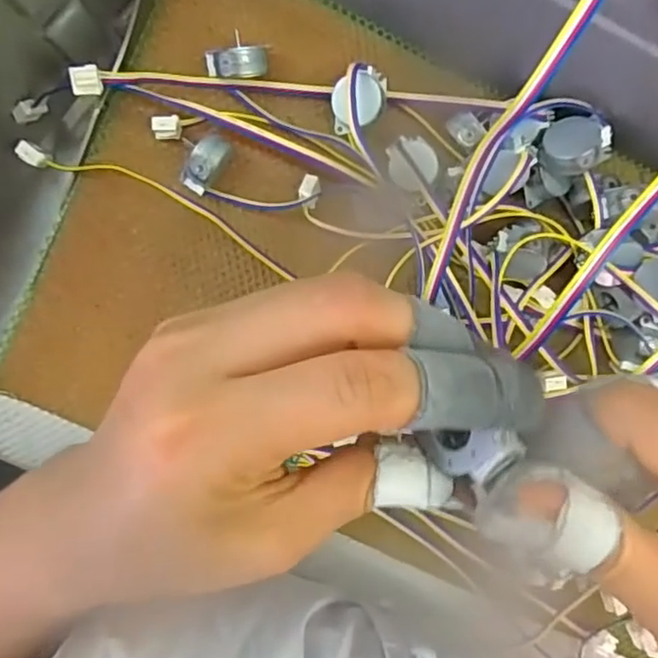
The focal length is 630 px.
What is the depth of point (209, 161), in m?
0.29
